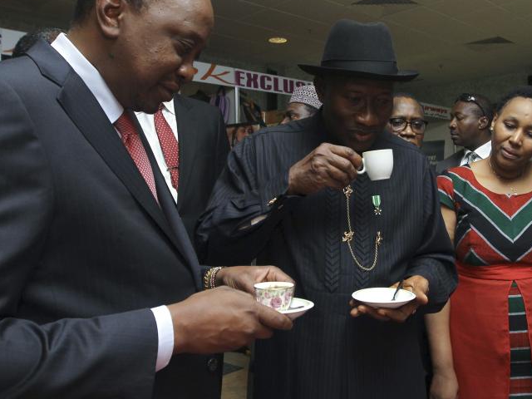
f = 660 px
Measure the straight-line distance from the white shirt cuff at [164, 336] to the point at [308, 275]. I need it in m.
Roughly 0.618 meters.
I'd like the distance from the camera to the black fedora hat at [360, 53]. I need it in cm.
Roughly 161.4 centimeters from the viewpoint.
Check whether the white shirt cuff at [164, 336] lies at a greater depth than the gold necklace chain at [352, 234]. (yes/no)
no
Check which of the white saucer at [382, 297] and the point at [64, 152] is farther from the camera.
The white saucer at [382, 297], by depth.
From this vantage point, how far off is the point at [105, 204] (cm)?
105.9 centimeters, roughly.
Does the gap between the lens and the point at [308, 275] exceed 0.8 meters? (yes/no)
yes
